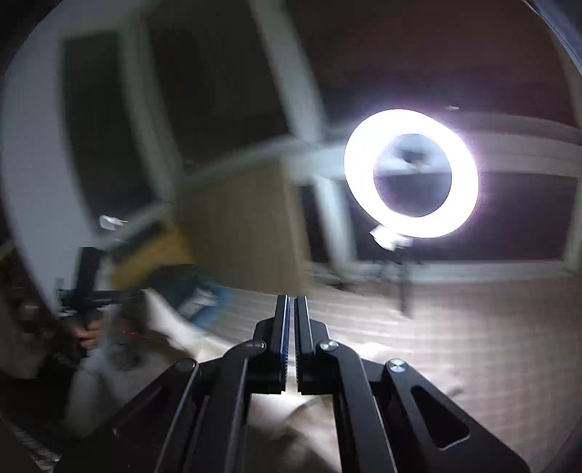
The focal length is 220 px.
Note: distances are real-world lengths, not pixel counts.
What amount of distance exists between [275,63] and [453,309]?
0.82 m

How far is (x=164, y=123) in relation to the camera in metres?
0.79

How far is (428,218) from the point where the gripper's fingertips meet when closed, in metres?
0.42

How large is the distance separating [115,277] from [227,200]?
570mm

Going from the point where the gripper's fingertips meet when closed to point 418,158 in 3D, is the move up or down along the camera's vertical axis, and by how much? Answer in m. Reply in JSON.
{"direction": "up", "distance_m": 0.222}

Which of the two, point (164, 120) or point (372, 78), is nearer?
point (372, 78)

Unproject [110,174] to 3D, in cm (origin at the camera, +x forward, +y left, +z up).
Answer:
(70.7, 79.1, 30.1)

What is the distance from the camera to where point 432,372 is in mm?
347

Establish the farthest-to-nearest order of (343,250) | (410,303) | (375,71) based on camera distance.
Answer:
(343,250) → (410,303) → (375,71)

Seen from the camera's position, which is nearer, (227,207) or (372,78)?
(372,78)

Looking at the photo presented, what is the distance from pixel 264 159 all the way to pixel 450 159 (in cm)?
48.9

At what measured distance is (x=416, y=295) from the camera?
21.93 inches

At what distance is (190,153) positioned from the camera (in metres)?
0.81

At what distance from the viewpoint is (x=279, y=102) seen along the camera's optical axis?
53.8 centimetres

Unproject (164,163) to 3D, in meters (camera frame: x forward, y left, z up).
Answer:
(0.892, 0.596, 0.377)

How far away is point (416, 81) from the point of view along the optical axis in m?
0.35

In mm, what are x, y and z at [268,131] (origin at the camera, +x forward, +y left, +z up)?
(606, 66, 333)

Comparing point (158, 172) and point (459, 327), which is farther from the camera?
point (158, 172)

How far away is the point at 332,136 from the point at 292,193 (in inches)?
7.71

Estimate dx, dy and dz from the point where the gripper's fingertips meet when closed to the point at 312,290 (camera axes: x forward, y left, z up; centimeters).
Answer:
(59.7, -7.2, -11.8)

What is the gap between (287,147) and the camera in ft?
1.92

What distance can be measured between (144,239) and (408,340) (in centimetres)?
102.9

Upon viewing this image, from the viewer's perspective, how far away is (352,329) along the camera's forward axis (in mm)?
534

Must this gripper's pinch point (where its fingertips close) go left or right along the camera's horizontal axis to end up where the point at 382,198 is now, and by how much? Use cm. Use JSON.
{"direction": "right", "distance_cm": 20.5}

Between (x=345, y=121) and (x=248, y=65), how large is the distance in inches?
13.82

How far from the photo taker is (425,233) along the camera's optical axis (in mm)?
430

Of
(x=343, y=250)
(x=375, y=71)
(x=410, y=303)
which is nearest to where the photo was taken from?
(x=375, y=71)
